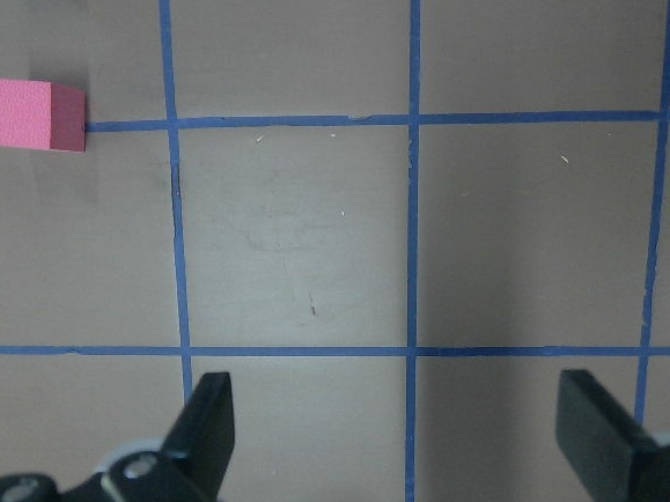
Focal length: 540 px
depth to the spot at pixel (366, 112): 53.0 cm.
the spot at pixel (350, 26) distance to camera: 51.7 cm.
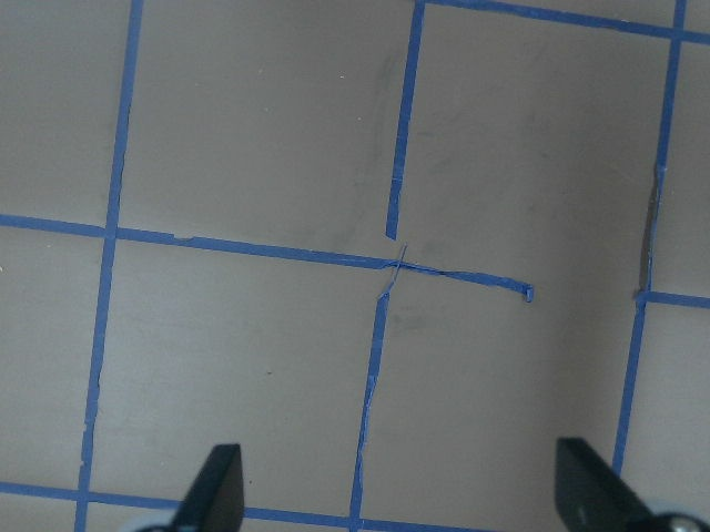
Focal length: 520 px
depth to the spot at pixel (672, 177): 46.7 cm.
the spot at pixel (181, 479) distance to camera: 46.4 cm.
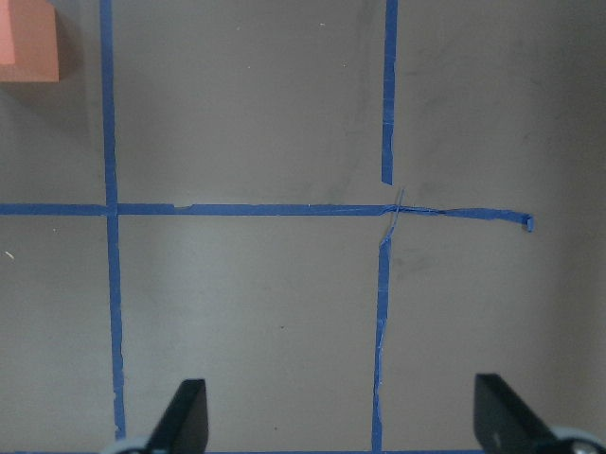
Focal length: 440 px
depth to the spot at pixel (471, 377): 41.9 cm.
the spot at pixel (70, 126) distance to camera: 38.1 cm.
